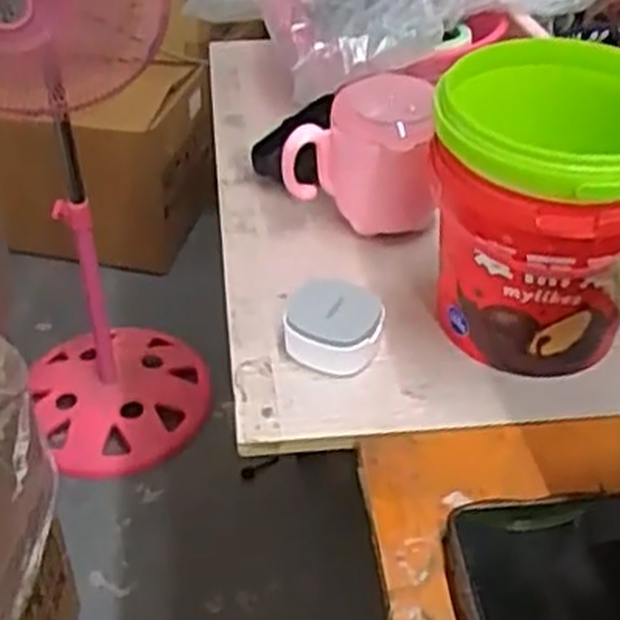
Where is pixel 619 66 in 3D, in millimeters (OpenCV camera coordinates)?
(173, -137, 523)

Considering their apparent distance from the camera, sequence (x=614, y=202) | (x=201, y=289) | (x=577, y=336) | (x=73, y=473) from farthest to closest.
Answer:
(x=201, y=289) > (x=73, y=473) > (x=577, y=336) > (x=614, y=202)

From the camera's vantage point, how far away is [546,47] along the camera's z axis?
0.532m

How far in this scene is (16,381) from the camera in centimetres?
89.6

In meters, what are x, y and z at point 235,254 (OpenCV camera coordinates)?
(-0.051, -0.039, 0.644)

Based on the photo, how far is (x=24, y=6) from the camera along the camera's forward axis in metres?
0.932

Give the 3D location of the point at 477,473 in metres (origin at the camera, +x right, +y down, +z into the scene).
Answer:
(0.085, 0.082, 0.487)

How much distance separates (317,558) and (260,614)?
0.103m

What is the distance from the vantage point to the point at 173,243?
168.3 cm

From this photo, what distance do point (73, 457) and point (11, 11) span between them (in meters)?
0.698

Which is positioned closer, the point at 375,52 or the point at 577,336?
the point at 577,336

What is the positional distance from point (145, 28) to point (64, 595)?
67.6 centimetres

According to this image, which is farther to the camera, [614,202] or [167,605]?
[167,605]

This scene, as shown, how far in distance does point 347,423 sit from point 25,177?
1137 mm

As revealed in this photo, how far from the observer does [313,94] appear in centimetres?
64.0

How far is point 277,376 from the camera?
0.549 meters

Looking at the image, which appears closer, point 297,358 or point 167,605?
point 297,358

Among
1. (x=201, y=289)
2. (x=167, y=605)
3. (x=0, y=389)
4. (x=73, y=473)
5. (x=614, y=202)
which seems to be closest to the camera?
(x=614, y=202)

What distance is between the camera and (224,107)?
30.17 inches

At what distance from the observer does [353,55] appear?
613 millimetres

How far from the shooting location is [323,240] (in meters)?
0.644

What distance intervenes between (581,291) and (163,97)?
4.157ft

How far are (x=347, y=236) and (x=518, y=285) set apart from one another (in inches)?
6.69
